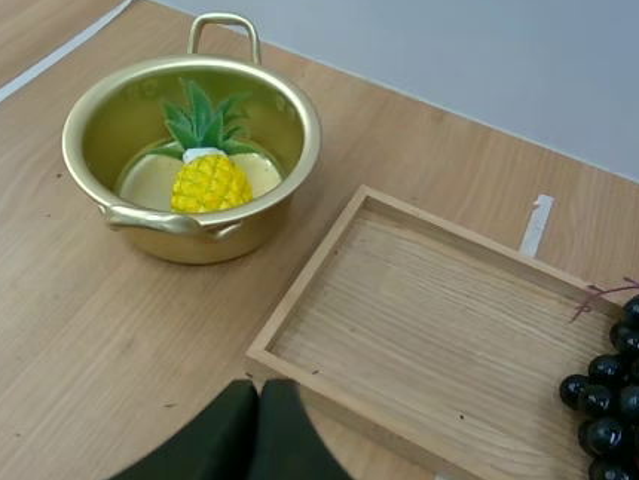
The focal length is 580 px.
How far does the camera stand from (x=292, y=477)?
0.247 feet

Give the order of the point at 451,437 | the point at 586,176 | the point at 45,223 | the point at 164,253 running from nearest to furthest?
the point at 451,437 < the point at 164,253 < the point at 45,223 < the point at 586,176

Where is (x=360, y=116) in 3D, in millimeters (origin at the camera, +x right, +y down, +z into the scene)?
(36, -109, 514)

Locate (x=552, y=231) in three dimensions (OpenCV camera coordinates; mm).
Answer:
(181, -7, 446)

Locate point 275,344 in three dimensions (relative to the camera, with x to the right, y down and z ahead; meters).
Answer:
(-0.027, 0.065, 0.359)

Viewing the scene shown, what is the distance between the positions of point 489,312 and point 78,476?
0.267 meters

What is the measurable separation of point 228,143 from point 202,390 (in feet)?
0.631

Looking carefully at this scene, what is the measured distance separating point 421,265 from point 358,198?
0.215 ft

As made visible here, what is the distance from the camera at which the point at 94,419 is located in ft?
1.086

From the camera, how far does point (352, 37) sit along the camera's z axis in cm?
52.3

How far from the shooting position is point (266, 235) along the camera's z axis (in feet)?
1.331

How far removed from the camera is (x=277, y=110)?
427 mm

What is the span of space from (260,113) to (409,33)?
155mm

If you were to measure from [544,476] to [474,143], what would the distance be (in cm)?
28.4

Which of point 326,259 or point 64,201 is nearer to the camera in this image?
point 326,259

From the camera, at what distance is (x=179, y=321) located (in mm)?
374

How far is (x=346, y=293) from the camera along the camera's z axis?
38.6 cm

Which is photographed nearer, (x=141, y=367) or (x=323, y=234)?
(x=141, y=367)

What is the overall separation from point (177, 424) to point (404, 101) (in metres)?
0.345

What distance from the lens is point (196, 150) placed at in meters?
0.408

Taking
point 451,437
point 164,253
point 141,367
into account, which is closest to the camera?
point 451,437

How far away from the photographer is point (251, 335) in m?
0.372

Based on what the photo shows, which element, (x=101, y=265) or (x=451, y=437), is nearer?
(x=451, y=437)
